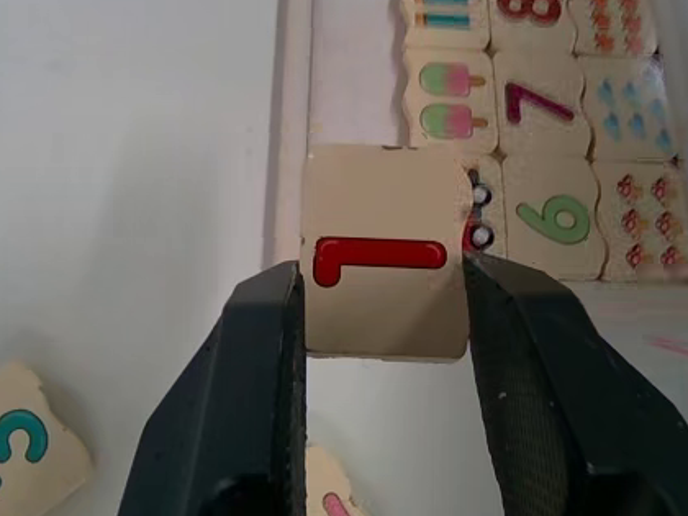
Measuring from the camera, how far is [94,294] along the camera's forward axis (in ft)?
0.575

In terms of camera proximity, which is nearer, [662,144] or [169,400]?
[169,400]

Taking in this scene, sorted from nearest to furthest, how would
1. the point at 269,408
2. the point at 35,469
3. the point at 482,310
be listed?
the point at 269,408 < the point at 482,310 < the point at 35,469

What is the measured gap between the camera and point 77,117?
18.8 centimetres

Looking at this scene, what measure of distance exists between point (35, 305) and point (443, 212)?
0.404 feet

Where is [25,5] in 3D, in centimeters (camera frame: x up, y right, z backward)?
(8.1, -10.2, -19.6)

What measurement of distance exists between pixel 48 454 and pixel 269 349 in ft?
0.385

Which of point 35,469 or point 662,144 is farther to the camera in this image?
point 662,144

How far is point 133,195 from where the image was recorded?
0.183 metres

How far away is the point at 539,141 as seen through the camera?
0.636 ft

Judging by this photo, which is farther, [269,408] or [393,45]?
[393,45]

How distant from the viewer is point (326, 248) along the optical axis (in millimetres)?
100

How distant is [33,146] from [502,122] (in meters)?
0.140

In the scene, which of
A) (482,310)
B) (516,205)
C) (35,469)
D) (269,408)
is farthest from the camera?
(516,205)

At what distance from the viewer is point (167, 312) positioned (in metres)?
0.176

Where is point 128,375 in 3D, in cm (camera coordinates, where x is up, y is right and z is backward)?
(-3.1, -5.7, -17.1)

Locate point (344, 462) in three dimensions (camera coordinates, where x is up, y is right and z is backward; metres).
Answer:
(-0.053, 0.000, -0.170)

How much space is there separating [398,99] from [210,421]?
0.490 feet

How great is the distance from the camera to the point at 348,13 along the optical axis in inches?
8.01

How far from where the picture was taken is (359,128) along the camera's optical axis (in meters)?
0.192

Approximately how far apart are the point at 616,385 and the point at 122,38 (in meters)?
0.181

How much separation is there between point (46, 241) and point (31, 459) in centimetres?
5.8

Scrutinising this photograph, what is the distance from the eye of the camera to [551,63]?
0.201m
